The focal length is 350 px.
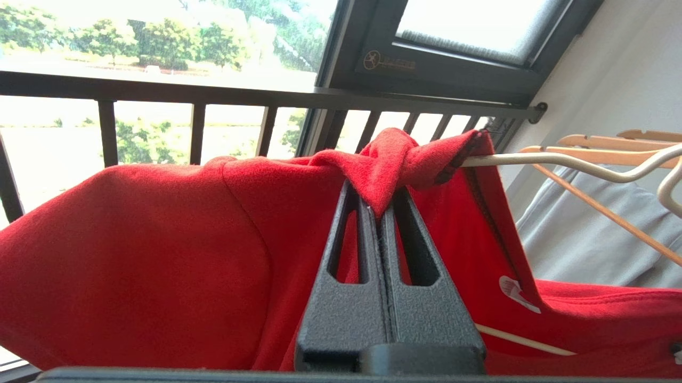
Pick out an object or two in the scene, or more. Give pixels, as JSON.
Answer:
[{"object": "garment", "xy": [160, 266]}]

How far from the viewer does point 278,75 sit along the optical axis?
0.598 metres

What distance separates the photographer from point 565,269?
0.660 meters

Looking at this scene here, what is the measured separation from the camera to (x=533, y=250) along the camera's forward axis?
72.6cm
